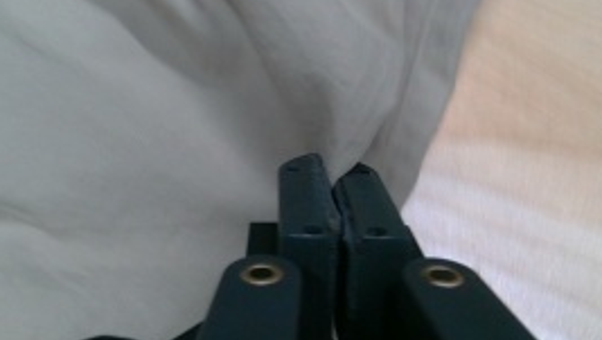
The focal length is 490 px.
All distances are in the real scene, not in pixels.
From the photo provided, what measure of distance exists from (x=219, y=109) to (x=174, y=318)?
5.2 centimetres

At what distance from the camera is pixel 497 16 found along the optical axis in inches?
6.40

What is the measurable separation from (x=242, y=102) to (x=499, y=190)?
0.073m

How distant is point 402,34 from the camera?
143 millimetres

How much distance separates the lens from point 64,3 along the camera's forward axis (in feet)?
0.444

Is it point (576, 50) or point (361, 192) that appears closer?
point (361, 192)

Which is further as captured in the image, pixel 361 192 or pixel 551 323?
pixel 551 323

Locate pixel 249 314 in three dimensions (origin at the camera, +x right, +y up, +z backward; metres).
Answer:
(-0.007, -0.019, -0.063)

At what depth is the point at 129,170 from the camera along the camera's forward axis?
10.9 cm

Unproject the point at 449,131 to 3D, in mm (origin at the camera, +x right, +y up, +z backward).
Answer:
(42, 11, -139)

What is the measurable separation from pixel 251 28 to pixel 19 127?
0.063m

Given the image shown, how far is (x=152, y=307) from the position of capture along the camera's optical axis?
0.312 feet

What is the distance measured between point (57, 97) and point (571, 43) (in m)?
0.153

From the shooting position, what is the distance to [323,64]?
127mm

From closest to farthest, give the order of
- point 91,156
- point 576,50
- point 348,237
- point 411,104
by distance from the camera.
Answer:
point 348,237, point 91,156, point 411,104, point 576,50

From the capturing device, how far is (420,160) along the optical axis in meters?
0.125

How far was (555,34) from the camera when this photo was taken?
0.527 feet

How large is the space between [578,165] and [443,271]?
0.089 m

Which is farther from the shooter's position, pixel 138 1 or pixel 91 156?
pixel 138 1

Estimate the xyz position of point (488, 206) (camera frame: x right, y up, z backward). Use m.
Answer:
(0.050, -0.010, -0.132)

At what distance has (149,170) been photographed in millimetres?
109

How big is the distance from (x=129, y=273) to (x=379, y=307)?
0.168 ft

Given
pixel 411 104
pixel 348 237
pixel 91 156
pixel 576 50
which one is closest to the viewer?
pixel 348 237
